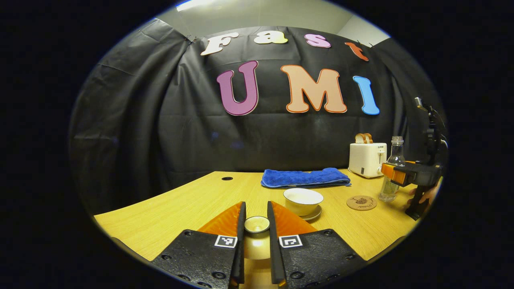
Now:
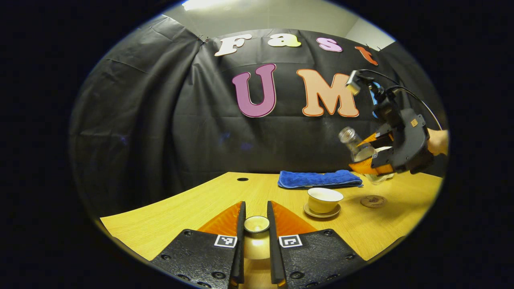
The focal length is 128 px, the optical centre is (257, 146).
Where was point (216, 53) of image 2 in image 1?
[202, 53]
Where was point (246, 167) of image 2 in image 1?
[232, 166]
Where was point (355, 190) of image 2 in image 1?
[342, 190]
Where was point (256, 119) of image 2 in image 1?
[240, 117]
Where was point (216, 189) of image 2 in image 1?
[199, 188]
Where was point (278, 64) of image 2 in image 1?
[261, 61]
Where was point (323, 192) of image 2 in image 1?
[301, 193]
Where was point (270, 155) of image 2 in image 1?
[254, 154]
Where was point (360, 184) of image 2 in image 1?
[347, 183]
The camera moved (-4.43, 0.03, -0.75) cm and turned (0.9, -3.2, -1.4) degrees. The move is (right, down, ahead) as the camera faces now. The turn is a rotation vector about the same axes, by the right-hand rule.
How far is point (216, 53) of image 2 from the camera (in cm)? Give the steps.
Match in image 1: (202, 53)
Lens distortion: too large to triangulate
Estimated depth ≈ 68.4 cm
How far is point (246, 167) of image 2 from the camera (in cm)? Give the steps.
Match in image 1: (232, 166)
Lens distortion: small
With the camera's turn undone = (232, 166) rotated by (-0.9, 3.2, 1.4) degrees = (239, 167)
Shift in x = 239 - 246 = -7 px, too small to triangulate
Estimated depth ≈ 70.2 cm
